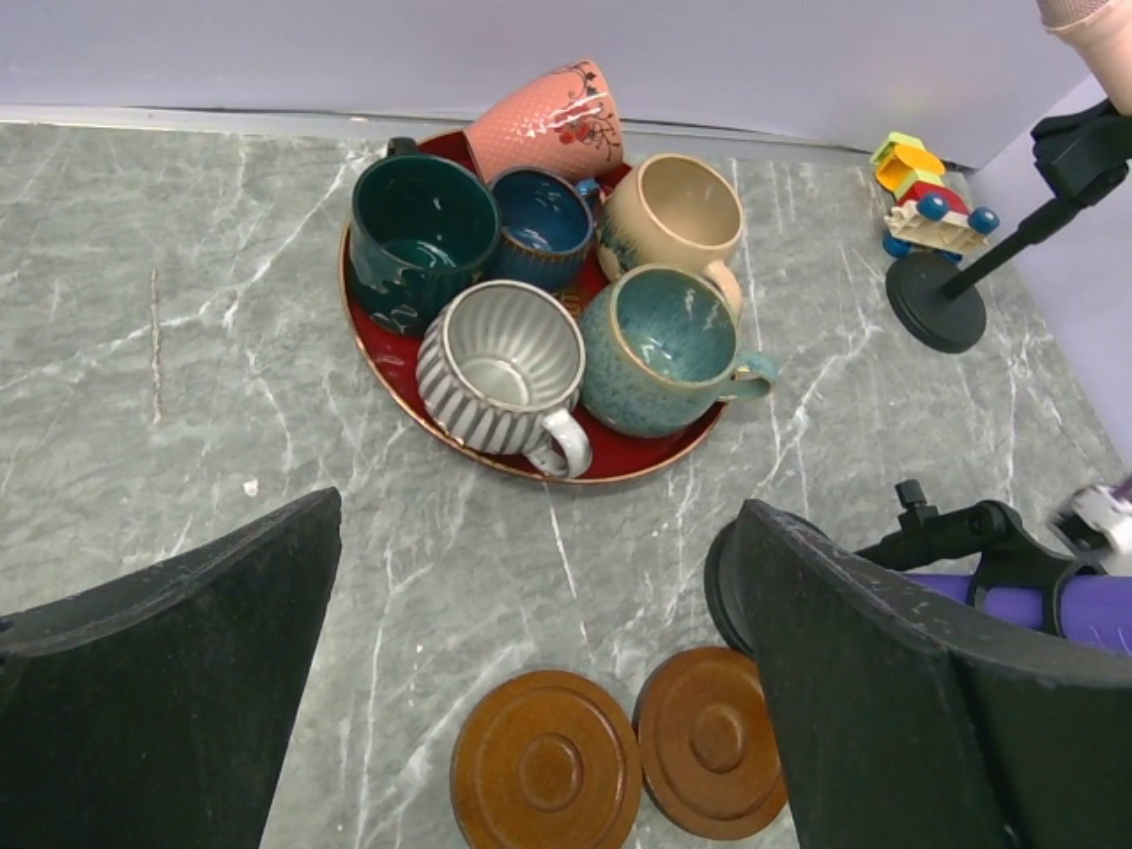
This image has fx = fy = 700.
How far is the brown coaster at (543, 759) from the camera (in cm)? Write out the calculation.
Real span ≈ 10.7 cm
Opposite edges: (453, 759), (639, 759)
Apparent span = 639 - 453 = 186 px
Distance = focal length × real span / apparent span = 700 × 10.7 / 186 = 40.3 cm
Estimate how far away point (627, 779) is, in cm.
39.2
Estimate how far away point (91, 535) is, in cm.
36.5
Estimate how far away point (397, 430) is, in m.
0.44
